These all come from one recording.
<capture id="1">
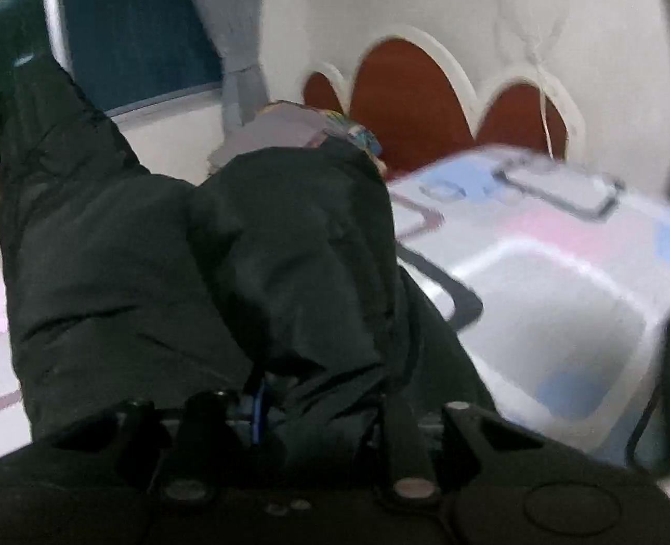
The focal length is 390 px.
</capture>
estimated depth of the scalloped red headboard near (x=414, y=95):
127.7 cm
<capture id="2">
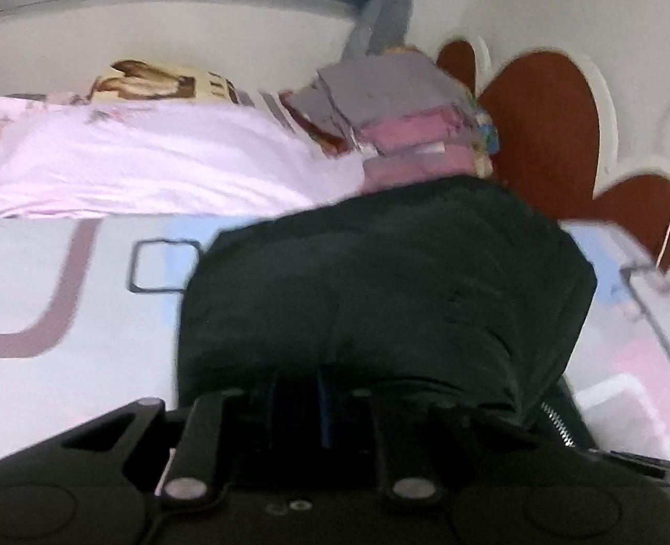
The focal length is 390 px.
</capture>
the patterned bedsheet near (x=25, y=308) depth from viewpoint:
22.4 cm
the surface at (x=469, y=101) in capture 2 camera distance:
120.1 cm
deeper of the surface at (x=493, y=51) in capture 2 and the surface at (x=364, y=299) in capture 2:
the surface at (x=493, y=51) in capture 2
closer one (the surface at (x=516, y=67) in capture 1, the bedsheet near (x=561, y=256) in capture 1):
the bedsheet near (x=561, y=256) in capture 1
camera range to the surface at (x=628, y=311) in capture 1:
32.5 cm
